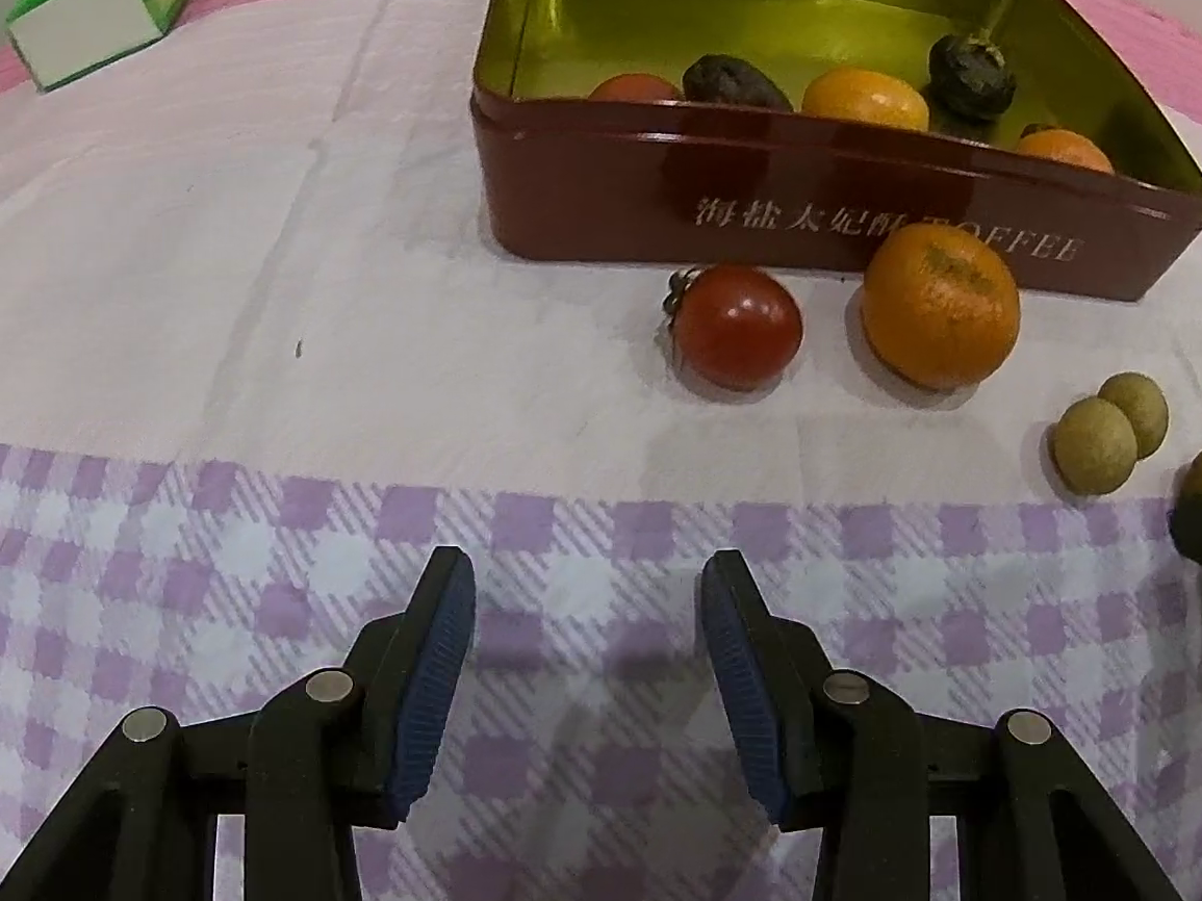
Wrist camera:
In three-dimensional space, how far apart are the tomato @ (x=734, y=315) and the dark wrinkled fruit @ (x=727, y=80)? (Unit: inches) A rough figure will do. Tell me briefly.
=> Around 3in.
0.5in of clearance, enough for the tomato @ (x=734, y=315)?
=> Nope
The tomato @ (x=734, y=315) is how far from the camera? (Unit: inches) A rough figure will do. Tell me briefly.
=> Roughly 5in.
